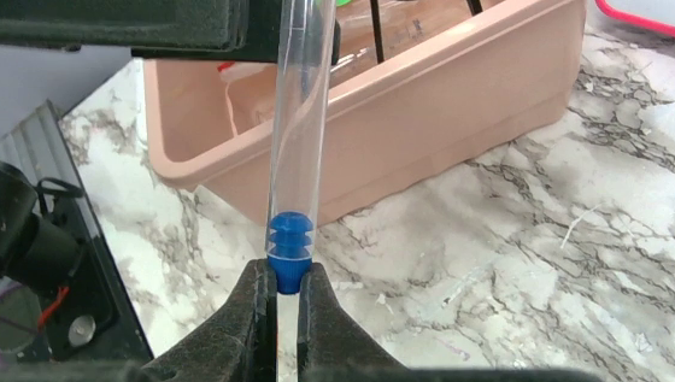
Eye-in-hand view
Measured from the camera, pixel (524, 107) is 0.36 m away.
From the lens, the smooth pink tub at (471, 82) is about 0.32 m away.
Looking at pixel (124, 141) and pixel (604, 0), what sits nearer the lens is pixel (604, 0).
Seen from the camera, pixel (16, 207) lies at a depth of 0.42 m.
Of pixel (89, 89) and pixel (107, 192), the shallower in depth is pixel (107, 192).
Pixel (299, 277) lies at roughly 0.13 m from the camera.
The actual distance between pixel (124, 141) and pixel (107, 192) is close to 0.07 m.
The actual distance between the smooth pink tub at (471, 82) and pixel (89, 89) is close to 0.59 m.
